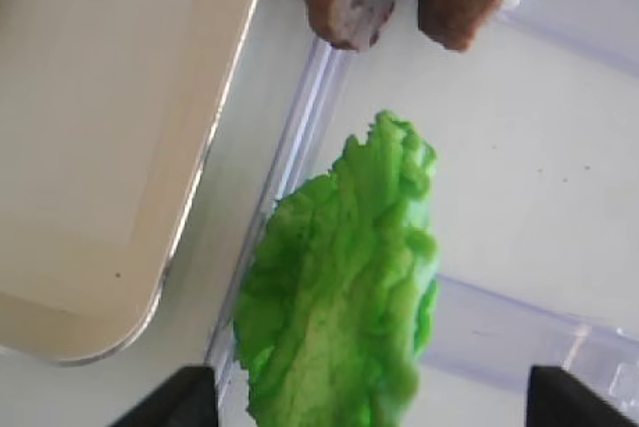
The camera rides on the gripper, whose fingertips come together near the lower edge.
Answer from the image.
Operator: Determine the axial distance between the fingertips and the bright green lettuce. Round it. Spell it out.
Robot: six centimetres
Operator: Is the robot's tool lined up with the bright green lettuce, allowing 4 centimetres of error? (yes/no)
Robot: yes
